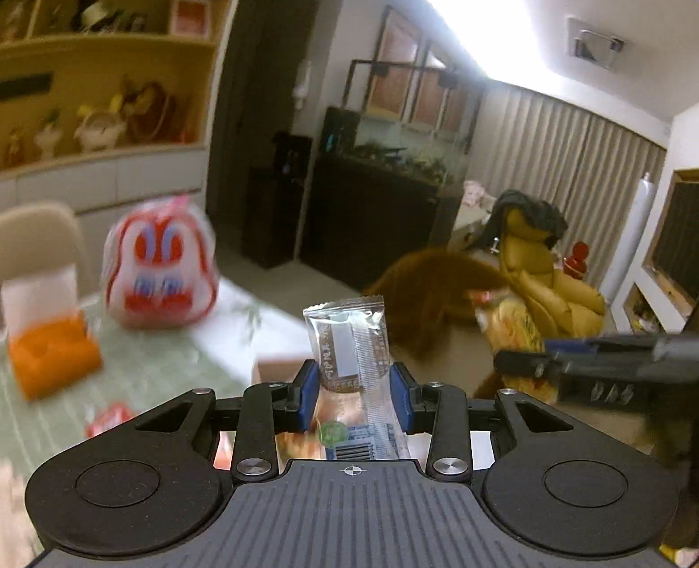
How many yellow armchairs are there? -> There is one yellow armchair.
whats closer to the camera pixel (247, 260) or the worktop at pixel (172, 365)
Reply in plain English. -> Pretty sure it's the worktop at pixel (172, 365).
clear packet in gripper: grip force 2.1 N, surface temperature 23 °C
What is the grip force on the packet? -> The grip force on the packet is 2.1 N.
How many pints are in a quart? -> Two pints
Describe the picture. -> A black gripper with blue fingertips holds a clear plastic packet over a cluttered table, with a fish tank, a yellow armchair and curtains in the room behind.
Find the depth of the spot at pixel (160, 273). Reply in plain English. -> That's 0.47 m.
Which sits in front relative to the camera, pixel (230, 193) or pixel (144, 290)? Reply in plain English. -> Pixel (144, 290) is in front.
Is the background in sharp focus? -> No, the background and much of the table look blurry.
